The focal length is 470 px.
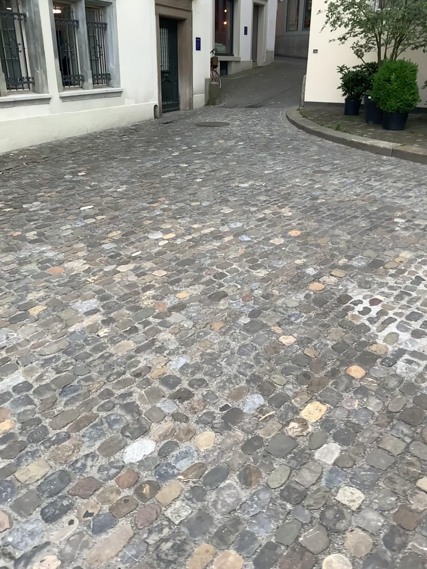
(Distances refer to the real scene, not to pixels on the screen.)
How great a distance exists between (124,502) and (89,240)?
2528mm

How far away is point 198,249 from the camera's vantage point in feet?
12.0

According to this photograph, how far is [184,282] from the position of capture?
10.4 feet

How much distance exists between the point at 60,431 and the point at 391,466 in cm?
132

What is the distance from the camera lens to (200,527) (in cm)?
158

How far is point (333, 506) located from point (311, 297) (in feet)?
4.90

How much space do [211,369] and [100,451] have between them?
69 centimetres

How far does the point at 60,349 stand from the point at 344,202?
3.30 meters

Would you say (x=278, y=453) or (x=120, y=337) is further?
(x=120, y=337)

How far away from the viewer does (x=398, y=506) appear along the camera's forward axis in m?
1.63

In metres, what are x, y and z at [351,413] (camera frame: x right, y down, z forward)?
(0.60, 0.59, 2.05)

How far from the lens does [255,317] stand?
2.76m

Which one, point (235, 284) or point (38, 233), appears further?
point (38, 233)

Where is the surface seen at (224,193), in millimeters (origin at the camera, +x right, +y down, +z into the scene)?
(125, -880, 4906)

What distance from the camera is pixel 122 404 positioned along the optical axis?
83.2 inches

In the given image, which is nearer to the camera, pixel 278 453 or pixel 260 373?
pixel 278 453

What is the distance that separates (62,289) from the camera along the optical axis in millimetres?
3084

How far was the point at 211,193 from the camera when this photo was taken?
16.1 ft

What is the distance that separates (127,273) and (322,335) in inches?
56.1

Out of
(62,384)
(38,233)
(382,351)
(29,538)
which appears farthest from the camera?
(38,233)

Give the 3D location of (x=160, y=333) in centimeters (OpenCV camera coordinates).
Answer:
(-29, 31, 262)

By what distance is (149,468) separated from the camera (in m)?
1.79

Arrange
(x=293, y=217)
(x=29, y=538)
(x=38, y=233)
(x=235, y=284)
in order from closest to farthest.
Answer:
(x=29, y=538) < (x=235, y=284) < (x=38, y=233) < (x=293, y=217)
